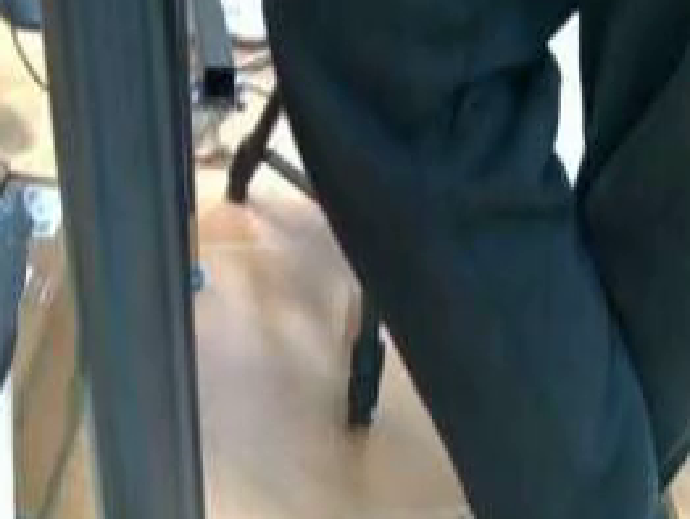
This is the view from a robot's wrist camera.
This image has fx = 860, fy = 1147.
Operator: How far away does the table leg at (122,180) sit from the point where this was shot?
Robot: 29.0 cm.
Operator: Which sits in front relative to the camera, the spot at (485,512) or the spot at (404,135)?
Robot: The spot at (404,135).
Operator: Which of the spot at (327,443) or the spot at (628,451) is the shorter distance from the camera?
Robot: The spot at (628,451).
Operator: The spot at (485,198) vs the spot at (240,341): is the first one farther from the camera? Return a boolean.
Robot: False
